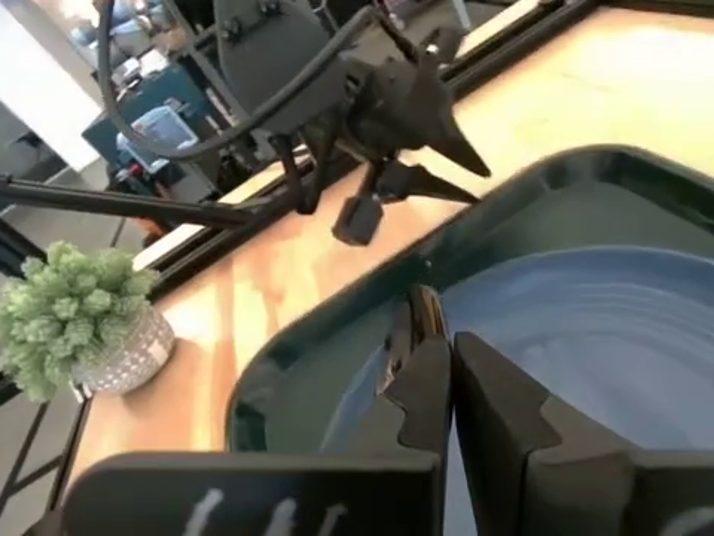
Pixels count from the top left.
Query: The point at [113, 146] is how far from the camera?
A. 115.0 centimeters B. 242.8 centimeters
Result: B
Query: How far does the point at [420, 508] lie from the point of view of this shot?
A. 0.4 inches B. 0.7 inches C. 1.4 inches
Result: C
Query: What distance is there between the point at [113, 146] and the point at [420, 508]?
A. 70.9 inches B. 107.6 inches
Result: B
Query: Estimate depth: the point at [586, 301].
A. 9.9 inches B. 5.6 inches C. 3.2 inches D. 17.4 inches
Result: A
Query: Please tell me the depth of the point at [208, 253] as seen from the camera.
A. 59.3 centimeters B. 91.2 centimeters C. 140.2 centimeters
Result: A
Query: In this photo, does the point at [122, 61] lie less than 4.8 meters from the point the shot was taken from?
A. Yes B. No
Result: A
